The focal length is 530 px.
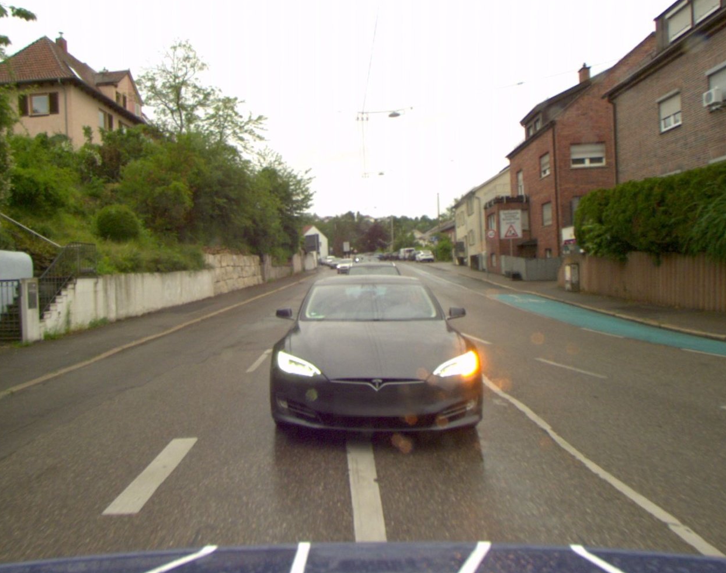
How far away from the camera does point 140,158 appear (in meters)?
26.0

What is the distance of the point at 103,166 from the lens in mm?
25797

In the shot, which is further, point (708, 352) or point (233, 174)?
point (233, 174)

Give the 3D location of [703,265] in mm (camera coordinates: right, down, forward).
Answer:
(8946, -589, 15410)

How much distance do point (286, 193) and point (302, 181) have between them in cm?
345

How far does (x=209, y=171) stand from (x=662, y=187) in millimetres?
19500

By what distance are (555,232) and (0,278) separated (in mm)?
27597

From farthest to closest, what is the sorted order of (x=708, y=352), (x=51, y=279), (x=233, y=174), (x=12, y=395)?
(x=233, y=174) → (x=51, y=279) → (x=708, y=352) → (x=12, y=395)

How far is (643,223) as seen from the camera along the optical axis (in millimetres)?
16597

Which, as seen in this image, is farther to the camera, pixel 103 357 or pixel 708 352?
pixel 708 352

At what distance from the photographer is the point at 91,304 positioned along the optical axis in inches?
543

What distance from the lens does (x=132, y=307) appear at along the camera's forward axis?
53.0 feet

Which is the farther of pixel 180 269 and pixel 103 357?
pixel 180 269

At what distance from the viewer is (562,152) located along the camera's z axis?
30.0 metres

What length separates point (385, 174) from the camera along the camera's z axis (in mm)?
43342

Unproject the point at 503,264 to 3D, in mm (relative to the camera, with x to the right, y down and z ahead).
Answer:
(8720, -1464, 35729)

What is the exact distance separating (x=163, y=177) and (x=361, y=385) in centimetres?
1969

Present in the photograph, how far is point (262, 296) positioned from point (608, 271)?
14603mm

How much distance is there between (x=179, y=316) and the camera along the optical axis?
1749cm

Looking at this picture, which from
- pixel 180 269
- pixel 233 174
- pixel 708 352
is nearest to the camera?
pixel 708 352

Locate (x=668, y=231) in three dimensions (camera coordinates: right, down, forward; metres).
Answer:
(8.28, -1.53, 15.78)

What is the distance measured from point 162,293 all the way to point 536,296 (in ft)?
49.0

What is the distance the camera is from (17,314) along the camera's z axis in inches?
459
